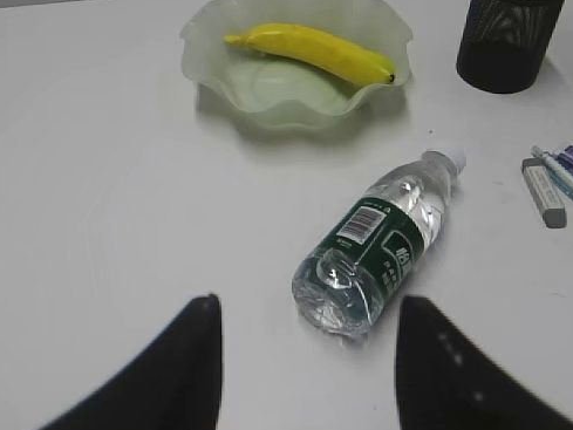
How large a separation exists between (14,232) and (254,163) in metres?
0.20

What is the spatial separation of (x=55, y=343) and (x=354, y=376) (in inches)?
7.76

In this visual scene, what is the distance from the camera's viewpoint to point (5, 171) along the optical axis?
49.3 centimetres

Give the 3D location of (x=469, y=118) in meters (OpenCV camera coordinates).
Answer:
(0.168, -0.088, 0.523)

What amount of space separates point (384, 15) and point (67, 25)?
0.35 metres

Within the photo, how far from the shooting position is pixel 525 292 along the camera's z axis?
0.41 meters

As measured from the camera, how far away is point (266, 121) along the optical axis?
0.49 metres

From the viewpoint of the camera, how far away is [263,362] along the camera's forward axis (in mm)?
379

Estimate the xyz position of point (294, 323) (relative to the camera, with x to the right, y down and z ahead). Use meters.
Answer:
(0.006, 0.074, 0.396)

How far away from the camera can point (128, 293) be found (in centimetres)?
41.5

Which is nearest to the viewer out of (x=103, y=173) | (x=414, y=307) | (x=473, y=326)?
(x=414, y=307)

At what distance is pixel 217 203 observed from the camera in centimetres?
46.6

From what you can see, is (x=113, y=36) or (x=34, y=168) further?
(x=113, y=36)

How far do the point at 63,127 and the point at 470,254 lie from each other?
1.216 ft

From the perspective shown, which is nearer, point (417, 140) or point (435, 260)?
point (435, 260)

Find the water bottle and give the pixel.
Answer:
(377, 246)

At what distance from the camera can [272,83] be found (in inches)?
22.10

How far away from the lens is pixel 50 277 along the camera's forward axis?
1.394ft
